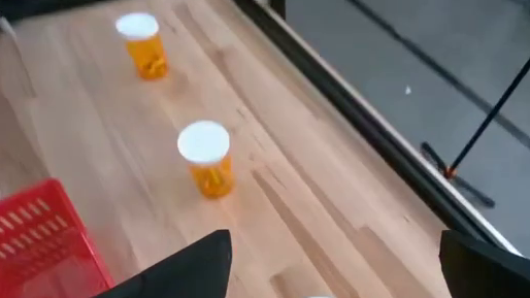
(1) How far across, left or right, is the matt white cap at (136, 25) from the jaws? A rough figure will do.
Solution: left: 21 centimetres
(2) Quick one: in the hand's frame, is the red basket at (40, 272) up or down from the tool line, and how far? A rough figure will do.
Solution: down: 12 centimetres
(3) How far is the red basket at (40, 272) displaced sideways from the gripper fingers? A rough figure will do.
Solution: left: 25 centimetres
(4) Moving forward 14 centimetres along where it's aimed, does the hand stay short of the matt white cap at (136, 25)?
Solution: yes
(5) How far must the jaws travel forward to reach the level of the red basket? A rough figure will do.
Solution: 15 centimetres
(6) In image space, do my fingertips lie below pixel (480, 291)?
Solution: no
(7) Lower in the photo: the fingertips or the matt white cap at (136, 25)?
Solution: the fingertips
